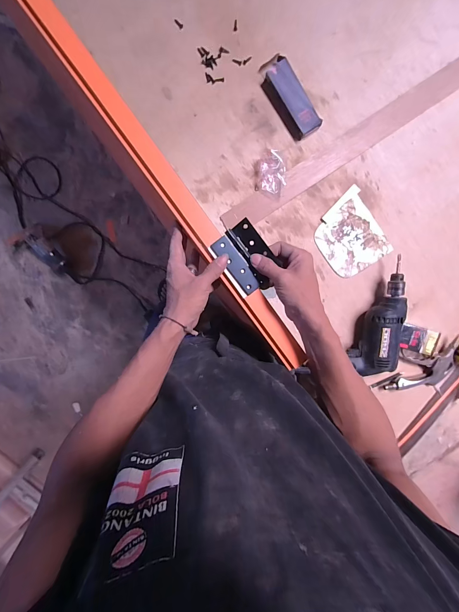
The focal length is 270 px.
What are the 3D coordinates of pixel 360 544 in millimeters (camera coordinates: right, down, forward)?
(99, 180, 203)

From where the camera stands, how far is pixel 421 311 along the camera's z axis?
0.621 meters

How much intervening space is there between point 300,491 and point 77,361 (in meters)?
1.529

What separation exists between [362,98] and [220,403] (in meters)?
0.653

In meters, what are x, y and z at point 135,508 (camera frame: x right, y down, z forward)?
(-0.077, 0.167, 0.224)

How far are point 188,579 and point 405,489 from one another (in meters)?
0.295

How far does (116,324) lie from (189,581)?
4.628ft

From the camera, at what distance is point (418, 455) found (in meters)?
0.673

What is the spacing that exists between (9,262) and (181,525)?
1.638 meters

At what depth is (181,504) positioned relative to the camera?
0.218 m

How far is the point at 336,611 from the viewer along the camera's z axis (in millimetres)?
163

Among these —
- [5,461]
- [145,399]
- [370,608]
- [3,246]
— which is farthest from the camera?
[5,461]

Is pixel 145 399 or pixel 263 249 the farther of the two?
pixel 263 249

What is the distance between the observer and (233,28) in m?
0.526

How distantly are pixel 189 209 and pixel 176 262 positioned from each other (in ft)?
0.277

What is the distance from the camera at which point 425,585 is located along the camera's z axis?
7.37 inches

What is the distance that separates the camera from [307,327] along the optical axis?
0.407 m

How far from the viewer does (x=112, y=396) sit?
355 mm

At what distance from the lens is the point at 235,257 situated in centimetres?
43.6

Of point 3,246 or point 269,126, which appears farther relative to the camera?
point 3,246

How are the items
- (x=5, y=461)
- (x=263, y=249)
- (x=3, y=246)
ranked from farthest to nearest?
(x=5, y=461) → (x=3, y=246) → (x=263, y=249)

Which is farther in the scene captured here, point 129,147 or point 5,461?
point 5,461

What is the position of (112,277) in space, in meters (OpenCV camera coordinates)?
(-0.595, -0.145, 1.387)
